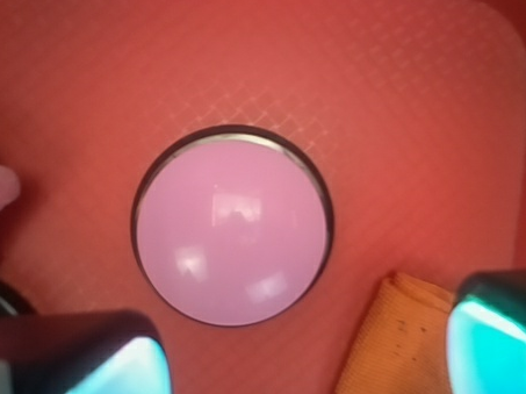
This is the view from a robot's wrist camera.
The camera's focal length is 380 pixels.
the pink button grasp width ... 7.7 cm
